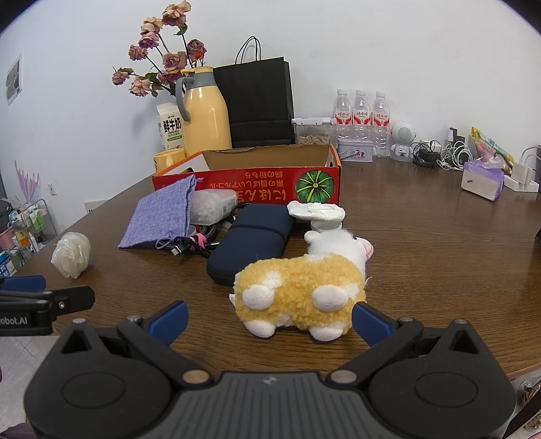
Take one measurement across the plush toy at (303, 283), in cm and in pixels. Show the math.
True size ≈ 9.6 cm
Opposite edges: (235, 279), (364, 287)
Size in pixels = √((364 - 235)² + (287 - 279)²) = 129 px
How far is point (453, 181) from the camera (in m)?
0.527
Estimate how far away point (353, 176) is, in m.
0.559
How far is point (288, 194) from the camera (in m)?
0.393
